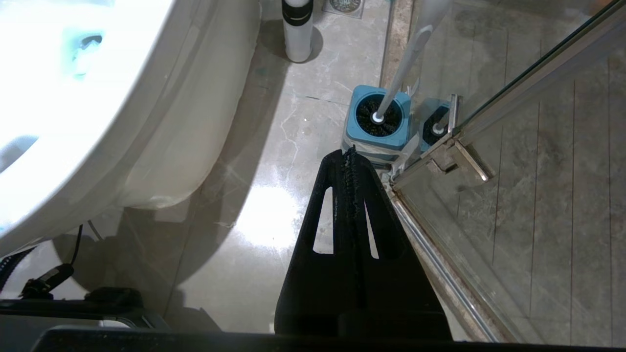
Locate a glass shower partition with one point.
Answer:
(538, 195)

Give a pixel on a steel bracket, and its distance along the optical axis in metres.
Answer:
(459,157), 0.349 metres

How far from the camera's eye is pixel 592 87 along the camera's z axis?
0.681 feet

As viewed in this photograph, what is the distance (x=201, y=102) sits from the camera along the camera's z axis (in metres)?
0.517

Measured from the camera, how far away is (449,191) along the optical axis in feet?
1.428

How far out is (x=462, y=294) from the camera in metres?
0.590

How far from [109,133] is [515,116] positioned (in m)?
0.347

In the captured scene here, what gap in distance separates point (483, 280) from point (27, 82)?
74.5cm

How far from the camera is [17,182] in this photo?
9.51 inches

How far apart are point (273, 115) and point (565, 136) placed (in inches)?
21.93

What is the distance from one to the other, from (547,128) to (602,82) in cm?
5.5

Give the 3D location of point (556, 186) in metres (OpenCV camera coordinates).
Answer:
(0.222, 0.010, 0.285)

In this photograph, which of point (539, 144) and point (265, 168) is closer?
point (539, 144)

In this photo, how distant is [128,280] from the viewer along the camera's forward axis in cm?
61.6

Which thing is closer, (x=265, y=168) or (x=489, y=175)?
(x=489, y=175)

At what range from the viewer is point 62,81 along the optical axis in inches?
18.04

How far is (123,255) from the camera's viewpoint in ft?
2.057

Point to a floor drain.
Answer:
(346, 4)

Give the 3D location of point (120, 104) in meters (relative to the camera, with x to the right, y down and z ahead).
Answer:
(-0.165, -0.061, 0.267)

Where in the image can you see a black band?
[298, 14]

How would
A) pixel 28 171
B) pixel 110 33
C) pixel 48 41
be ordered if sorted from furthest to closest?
pixel 48 41, pixel 110 33, pixel 28 171
